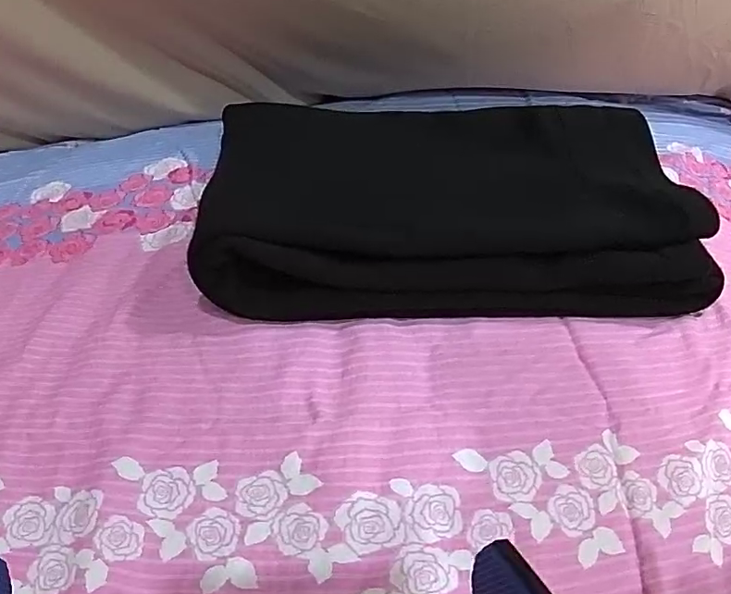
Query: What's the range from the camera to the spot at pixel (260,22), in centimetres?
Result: roughly 40.9 cm
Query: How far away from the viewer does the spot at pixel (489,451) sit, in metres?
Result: roughly 0.230 m
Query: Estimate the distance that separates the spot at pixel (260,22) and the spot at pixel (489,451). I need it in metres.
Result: roughly 0.356 m
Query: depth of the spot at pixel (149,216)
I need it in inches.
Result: roughly 15.1 in
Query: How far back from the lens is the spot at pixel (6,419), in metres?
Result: roughly 0.235 m
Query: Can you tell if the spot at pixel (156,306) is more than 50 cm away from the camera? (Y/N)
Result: N
